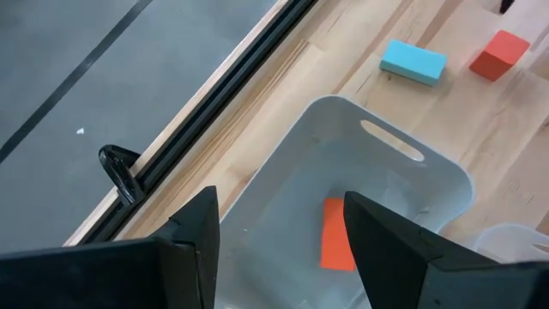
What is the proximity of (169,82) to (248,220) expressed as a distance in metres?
1.321

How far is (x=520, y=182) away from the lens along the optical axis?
0.851ft

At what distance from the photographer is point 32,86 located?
62.46 inches

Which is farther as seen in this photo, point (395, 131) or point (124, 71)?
point (124, 71)

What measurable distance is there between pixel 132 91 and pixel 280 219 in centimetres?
144.2

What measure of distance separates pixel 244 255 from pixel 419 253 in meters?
0.244

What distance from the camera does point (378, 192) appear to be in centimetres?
27.6

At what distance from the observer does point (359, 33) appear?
325 millimetres

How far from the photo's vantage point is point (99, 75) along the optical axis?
1.507m

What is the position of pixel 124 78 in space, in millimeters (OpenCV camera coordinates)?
(-810, -418, 1472)

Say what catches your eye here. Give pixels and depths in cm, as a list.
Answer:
- red bar [337,236]: 24.6 cm

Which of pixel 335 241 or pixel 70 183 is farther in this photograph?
pixel 70 183

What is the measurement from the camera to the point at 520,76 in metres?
0.283

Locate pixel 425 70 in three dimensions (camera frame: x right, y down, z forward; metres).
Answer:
(0.155, -0.089, 0.287)

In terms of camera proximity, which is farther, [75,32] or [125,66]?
[75,32]

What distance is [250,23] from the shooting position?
1.405m

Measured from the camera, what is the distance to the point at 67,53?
5.214 feet

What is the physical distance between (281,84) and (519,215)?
26.7 cm
